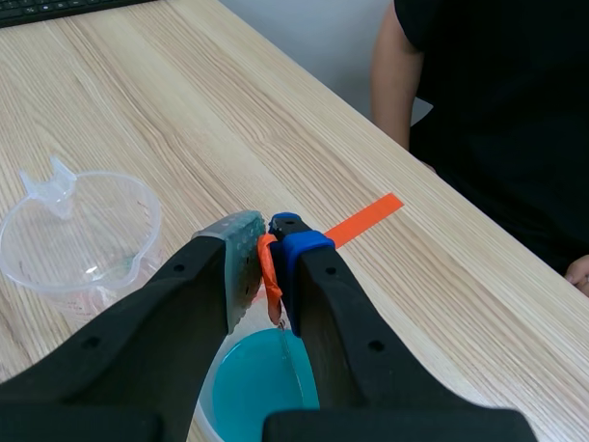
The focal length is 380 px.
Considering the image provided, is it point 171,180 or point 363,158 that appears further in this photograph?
point 363,158

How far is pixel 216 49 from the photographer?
52.1cm

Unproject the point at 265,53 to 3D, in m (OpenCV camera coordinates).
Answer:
(-0.041, -0.236, 0.527)

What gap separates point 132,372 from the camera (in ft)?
0.215

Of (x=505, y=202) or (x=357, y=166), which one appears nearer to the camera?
(x=357, y=166)

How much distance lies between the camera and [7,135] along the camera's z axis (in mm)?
390

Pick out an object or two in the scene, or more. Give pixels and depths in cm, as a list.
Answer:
- blue cup (263, 388): 24.7 cm

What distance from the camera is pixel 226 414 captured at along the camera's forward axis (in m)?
0.234

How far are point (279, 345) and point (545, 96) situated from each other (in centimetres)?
45.1

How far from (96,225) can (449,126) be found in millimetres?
503

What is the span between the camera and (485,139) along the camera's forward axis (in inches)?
20.68

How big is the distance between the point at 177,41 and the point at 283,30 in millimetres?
313

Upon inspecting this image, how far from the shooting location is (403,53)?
59.3cm

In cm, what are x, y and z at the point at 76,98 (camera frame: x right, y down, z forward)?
(-25.1, -14.1, 43.3)

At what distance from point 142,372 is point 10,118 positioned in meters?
0.457

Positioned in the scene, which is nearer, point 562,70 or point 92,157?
point 92,157

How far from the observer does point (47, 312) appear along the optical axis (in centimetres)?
28.8

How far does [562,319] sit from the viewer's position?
12.72 inches
